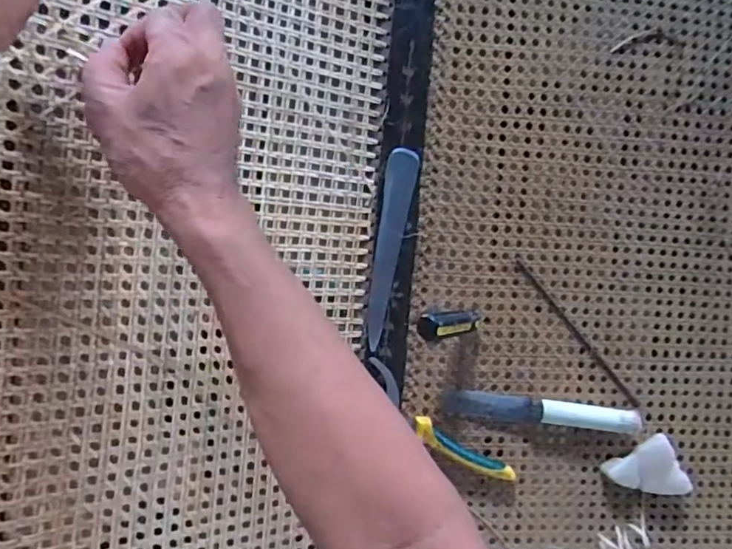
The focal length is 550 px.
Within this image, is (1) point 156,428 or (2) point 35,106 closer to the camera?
(2) point 35,106

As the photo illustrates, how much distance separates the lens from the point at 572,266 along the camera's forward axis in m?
0.525

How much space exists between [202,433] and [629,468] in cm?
39.7

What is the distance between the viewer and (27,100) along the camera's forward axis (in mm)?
356

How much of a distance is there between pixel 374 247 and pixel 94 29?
0.275 meters

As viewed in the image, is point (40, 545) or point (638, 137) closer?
point (40, 545)

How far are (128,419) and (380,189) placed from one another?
0.277 m

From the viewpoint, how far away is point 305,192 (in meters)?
0.471

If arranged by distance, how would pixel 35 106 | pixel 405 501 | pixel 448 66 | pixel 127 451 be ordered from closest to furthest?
pixel 405 501 → pixel 35 106 → pixel 127 451 → pixel 448 66

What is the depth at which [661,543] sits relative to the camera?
1.797 feet

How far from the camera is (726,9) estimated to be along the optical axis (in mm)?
517

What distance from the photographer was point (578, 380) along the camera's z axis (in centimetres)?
53.3

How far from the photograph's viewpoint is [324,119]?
476 millimetres

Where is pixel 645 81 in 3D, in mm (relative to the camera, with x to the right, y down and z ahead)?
(273, -188, 517)

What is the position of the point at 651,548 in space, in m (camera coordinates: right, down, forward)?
(0.284, 0.271, 0.546)

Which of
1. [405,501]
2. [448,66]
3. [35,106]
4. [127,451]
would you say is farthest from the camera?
[448,66]

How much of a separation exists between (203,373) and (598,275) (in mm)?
373

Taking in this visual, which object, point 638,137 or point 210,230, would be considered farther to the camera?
point 638,137

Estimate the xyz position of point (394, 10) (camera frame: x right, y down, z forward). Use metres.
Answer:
(0.027, -0.242, 0.494)

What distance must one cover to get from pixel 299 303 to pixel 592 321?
0.330 metres

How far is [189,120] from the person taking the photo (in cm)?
30.9

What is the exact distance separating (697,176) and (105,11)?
53.6 cm

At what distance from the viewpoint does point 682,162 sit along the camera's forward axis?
52.7 centimetres
